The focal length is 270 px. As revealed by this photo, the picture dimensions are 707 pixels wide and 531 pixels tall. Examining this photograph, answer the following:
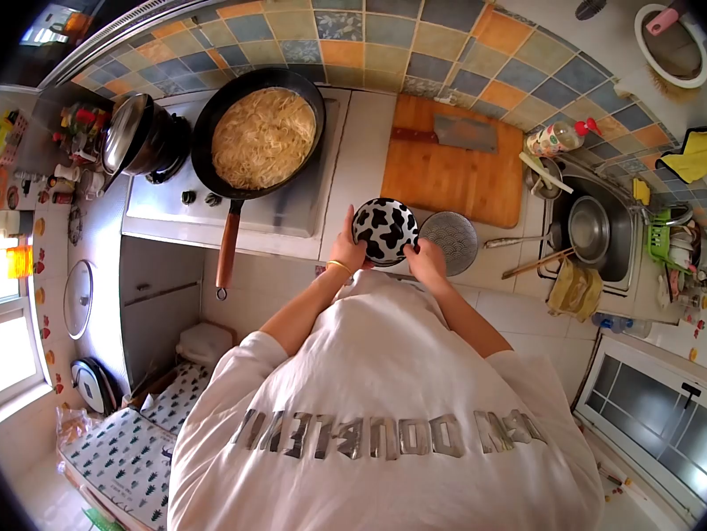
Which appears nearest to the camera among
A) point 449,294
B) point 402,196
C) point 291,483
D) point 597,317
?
point 291,483

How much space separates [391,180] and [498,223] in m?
0.318

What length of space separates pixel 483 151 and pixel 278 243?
1.979ft

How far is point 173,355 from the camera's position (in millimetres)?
1062

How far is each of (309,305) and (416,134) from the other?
0.493 m

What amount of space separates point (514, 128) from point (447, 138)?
0.770ft

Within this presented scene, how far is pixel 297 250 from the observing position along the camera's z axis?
2.232ft

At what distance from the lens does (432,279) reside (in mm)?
476

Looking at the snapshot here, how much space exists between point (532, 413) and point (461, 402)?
0.310 feet

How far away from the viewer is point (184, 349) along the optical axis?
1110 millimetres

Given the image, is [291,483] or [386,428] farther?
[386,428]

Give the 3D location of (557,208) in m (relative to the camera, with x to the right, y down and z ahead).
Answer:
(0.877, -0.253, 0.918)

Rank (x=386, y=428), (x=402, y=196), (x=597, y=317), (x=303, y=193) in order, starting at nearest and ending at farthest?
(x=386, y=428) < (x=402, y=196) < (x=303, y=193) < (x=597, y=317)

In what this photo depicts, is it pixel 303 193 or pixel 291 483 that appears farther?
pixel 303 193

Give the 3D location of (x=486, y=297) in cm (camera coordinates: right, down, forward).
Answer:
(76.7, 18.4, 143.1)

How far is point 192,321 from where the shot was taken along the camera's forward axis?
1287 millimetres

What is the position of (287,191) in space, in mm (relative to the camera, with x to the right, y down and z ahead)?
(-204, -227, 800)

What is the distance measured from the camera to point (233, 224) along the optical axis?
1.688ft

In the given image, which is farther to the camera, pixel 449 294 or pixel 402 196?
pixel 402 196

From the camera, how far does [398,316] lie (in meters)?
0.337

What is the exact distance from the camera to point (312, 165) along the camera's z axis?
2.332 ft

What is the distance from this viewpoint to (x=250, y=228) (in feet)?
2.236

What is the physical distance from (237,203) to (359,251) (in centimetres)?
27.2
